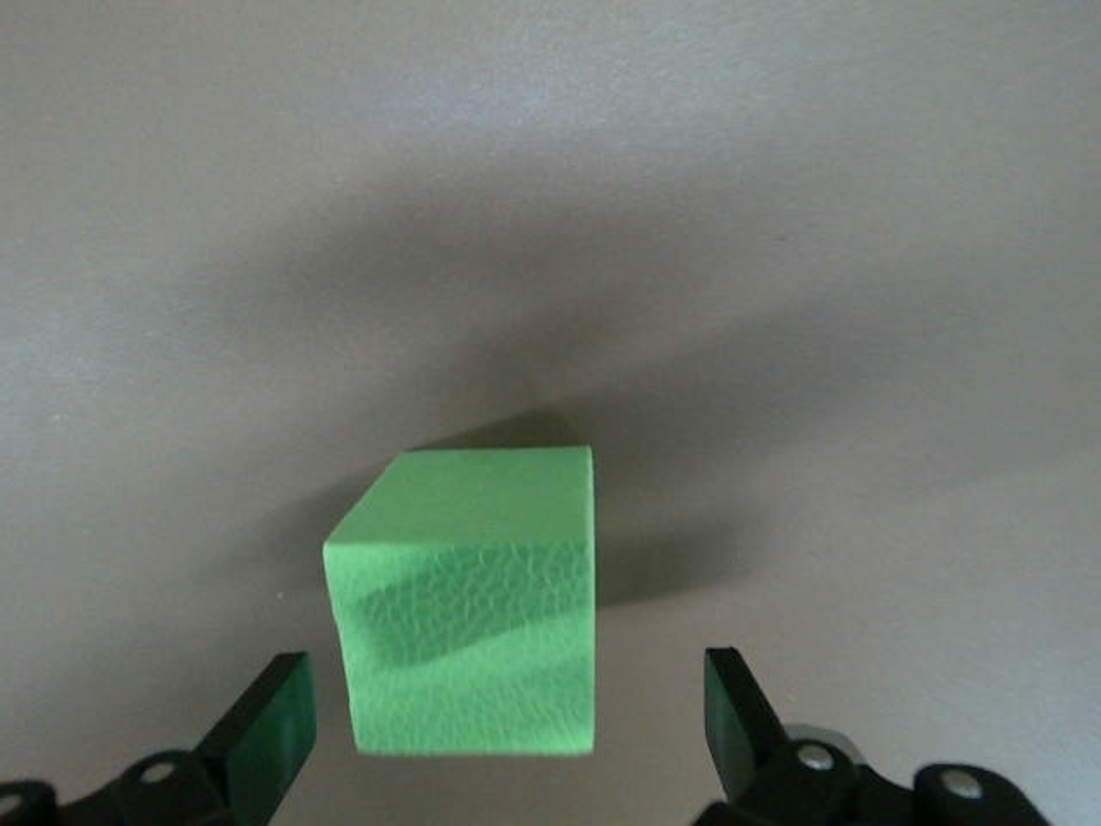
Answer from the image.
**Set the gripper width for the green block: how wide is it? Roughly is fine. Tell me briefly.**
The green block has a width of 63 mm.

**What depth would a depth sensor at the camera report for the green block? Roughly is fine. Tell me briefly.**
The green block is at a depth of 155 mm.

